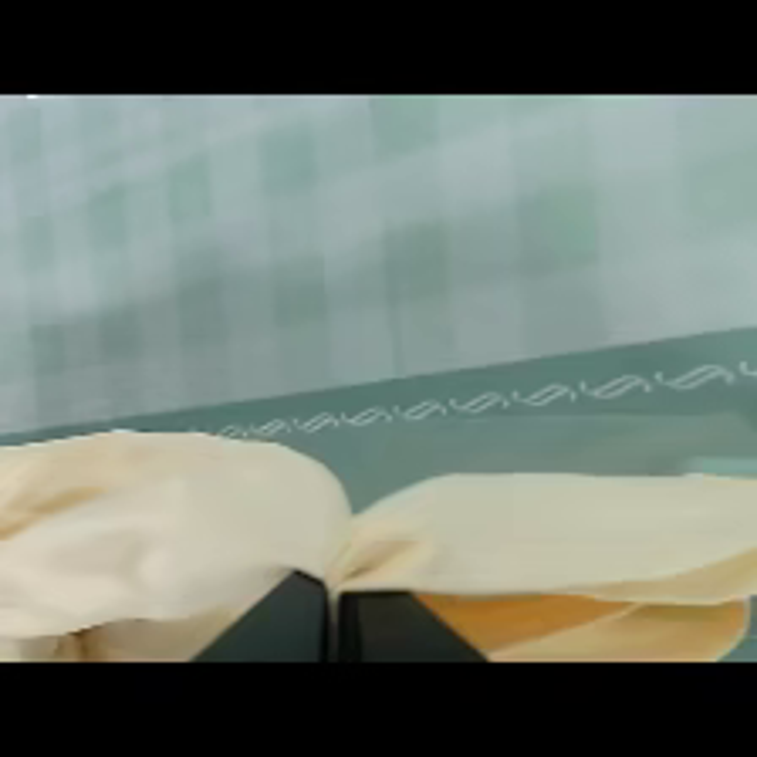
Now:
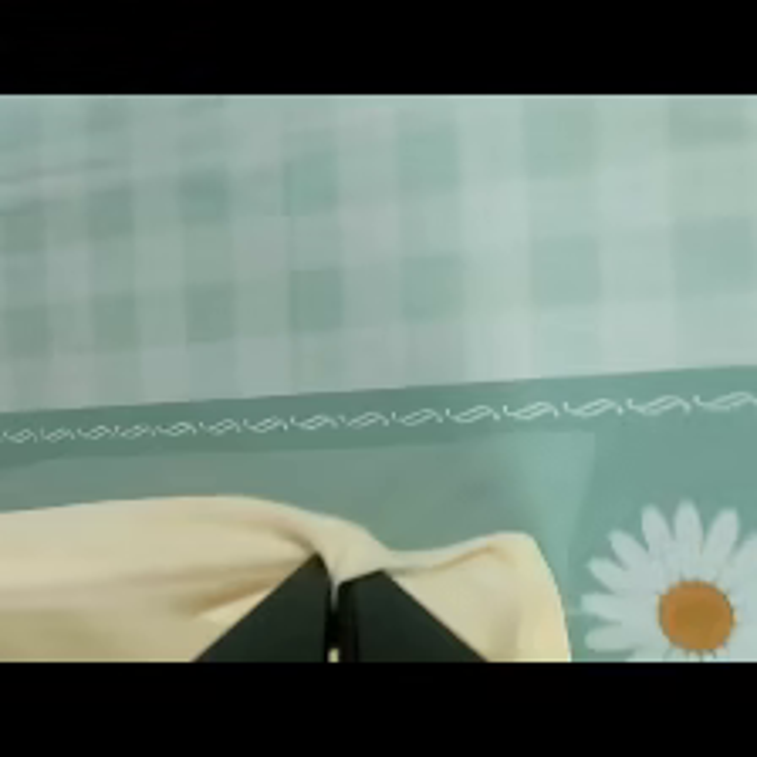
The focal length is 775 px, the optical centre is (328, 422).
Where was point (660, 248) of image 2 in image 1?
out of view
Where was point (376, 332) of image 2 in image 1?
[489, 295]
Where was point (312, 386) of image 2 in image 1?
[416, 367]
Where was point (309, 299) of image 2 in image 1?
[407, 263]
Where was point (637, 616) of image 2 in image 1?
out of view
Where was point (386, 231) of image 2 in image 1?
[494, 169]
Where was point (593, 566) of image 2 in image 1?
out of view
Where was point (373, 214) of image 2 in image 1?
[477, 151]
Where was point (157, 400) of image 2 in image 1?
[248, 396]
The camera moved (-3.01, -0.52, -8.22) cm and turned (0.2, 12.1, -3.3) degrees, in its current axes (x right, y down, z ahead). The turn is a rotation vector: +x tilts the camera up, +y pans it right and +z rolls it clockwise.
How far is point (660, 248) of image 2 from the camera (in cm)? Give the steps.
In image 1: out of view, so can't triangulate
Depth by eye ~ 44.1 cm
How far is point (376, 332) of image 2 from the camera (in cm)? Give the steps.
In image 1: (489, 295)
Lens distortion: small
Without the rotation = (489, 295) rotated by (-0.2, -12.1, 3.3) degrees = (330, 305)
Disparity in x = 330 - 376 = -46 px
Pixels from centre = 330 - 328 = 2 px
Depth = (focal length * move right - pixels from centre * move ahead) / disparity = (775 * (-3.01) - 2 * (-8.22)) / (-46) = (-2332.75 - (-16.44)) / (-46) = -2316.31 / (-46) = 50.4 cm
